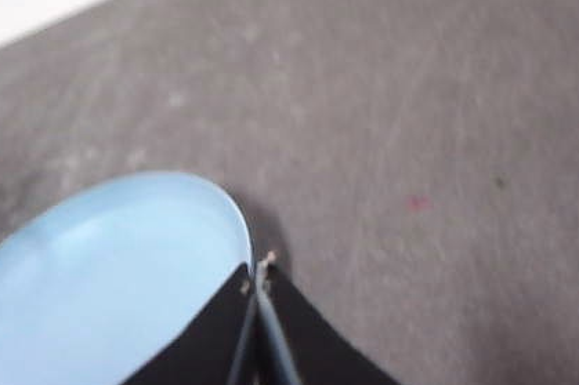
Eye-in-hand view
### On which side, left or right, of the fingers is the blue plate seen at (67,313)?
Left

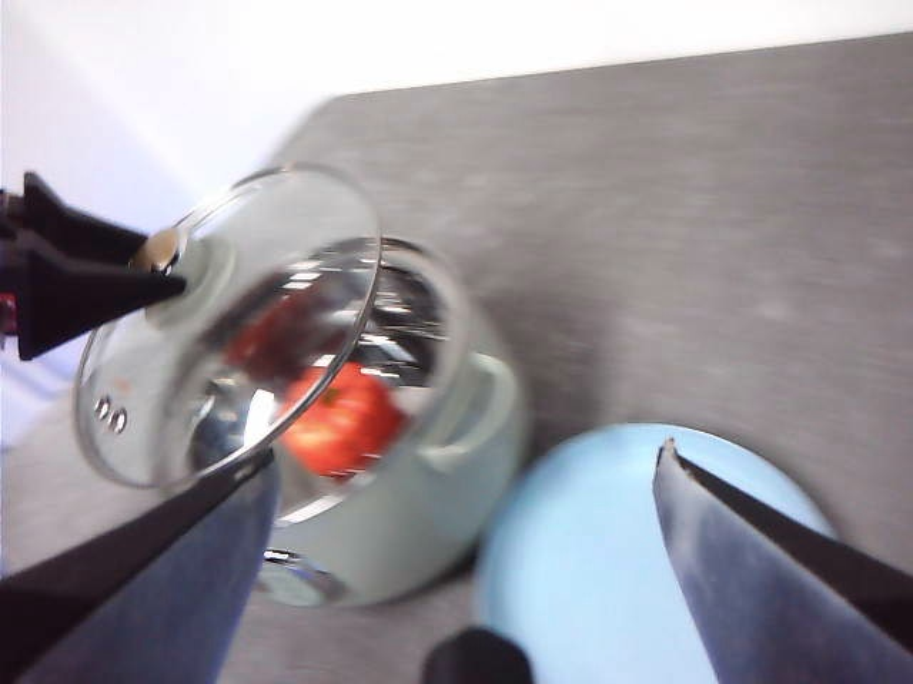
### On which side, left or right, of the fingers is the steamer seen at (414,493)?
Left

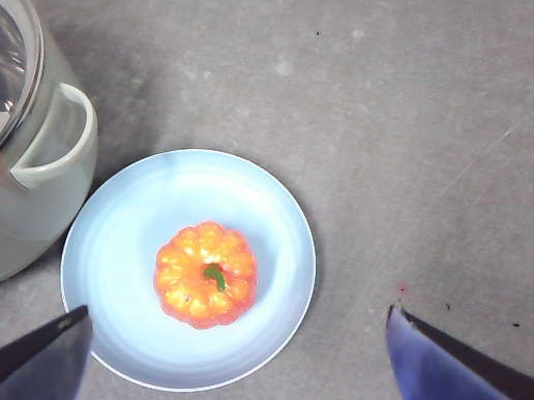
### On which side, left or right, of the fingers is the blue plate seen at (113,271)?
Left

